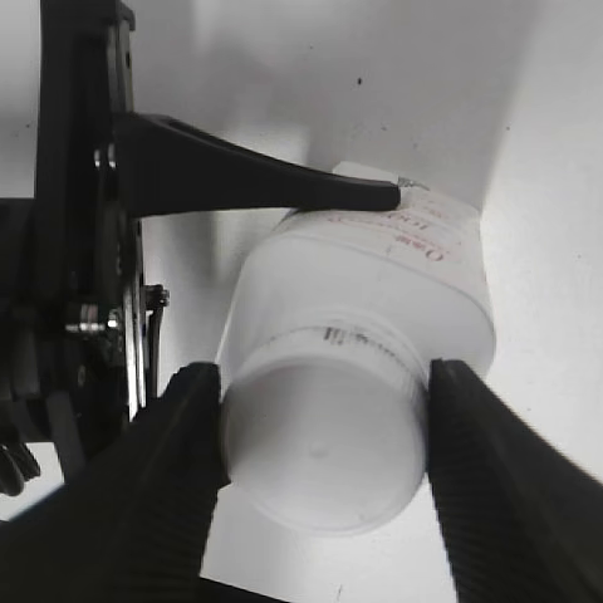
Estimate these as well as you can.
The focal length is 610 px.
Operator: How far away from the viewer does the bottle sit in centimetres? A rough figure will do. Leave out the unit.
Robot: 12
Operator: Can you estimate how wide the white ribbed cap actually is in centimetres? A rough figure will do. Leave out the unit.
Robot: 3
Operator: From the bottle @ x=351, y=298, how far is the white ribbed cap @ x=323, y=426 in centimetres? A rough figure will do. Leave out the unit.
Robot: 3
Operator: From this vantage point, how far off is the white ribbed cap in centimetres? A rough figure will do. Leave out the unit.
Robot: 10
